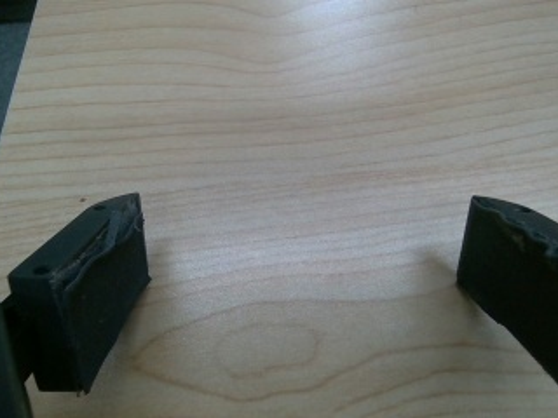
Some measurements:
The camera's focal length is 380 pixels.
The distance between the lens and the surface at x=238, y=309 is 9.6 centimeters.
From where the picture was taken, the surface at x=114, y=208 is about 7.9 centimeters away.
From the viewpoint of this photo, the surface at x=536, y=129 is 12.5 centimeters away.
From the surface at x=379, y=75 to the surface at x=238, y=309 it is 9.3 centimeters.
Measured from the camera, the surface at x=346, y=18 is 14.6 centimeters away.
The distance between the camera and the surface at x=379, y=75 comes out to 13.3 centimeters.
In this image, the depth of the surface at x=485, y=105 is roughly 12.9 centimeters.
